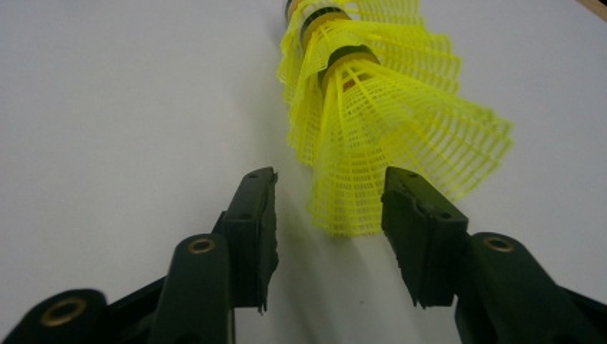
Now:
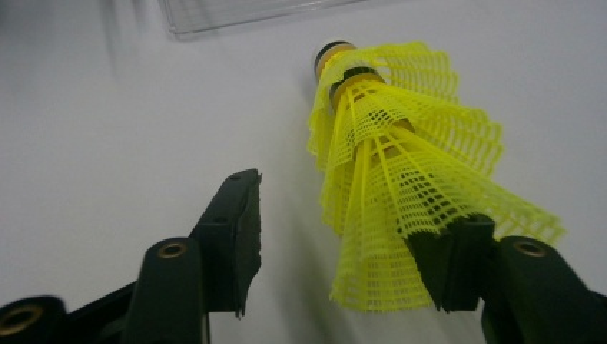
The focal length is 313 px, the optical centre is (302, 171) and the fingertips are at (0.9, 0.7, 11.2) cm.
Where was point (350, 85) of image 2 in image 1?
[318, 25]
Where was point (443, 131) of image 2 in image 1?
[409, 56]
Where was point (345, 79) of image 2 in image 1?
[314, 19]
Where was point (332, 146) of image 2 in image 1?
[299, 86]
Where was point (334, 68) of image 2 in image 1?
[305, 8]
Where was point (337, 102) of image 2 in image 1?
[306, 42]
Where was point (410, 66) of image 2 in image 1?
[375, 0]
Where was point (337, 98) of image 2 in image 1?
[307, 37]
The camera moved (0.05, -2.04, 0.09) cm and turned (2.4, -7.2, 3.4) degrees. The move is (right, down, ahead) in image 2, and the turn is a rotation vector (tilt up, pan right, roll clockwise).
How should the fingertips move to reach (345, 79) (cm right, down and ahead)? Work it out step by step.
In image 1: (314, 19)
Lens distortion: small
Corrected for the turn = (314, 19) rotated by (-2.4, 7.2, -3.4) degrees = (345, 32)
Shift in y = 32 − 79 = -47 px
Pixels from centre = 32 − 171 = -139 px
Depth = (focal length × move down − pixels from centre × move ahead) ÷ shift = (313 × (-2.04) − (-139) × 0.09) ÷ (-47) = (-638.52 − (-12.51)) ÷ (-47) = -626.01 ÷ (-47) = 13.3 cm
Right of the camera = (x − centre x) × depth ÷ focal length = (345 − 302) × 13.3 ÷ 313 = 1.8 cm
Down from the camera = (y − centre y) × depth ÷ focal length = (79 − 171) × 13.3 ÷ 313 = -3.9 cm
From the fingertips = (right, down, depth) − fingertips = (1.8, -3.9, 13.3) − (0.9, 0.7, 11.2) = (0.9, -4.6, 2.1) cm
Between the fingers? no
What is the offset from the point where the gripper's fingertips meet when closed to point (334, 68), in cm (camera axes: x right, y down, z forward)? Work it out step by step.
In image 1: (305, 8)
Lens distortion: small
Corrected for the turn = (305, 8) rotated by (-2.4, 7.2, -3.4) degrees = (335, 22)
Shift in y = 22 − 68 = -46 px
Pixels from centre = 22 − 171 = -149 px
Depth = (focal length × move down − pixels from centre × move ahead) ÷ shift = (313 × (-2.04) − (-149) × 0.09) ÷ (-46) = (-638.52 − (-13.41)) ÷ (-46) = -625.11 ÷ (-46) = 13.6 cm
Right of the camera = (x − centre x) × depth ÷ focal length = (334 − 302) × 13.6 ÷ 313 = 1.4 cm
Down from the camera = (y − centre y) × depth ÷ focal length = (68 − 171) × 13.6 ÷ 313 = -4.5 cm
From the fingertips = (right, down, depth) − fingertips = (1.4, -4.5, 13.6) − (0.9, 0.7, 11.2) = (0.5, -5.2, 2.4) cm
Between the fingers? no
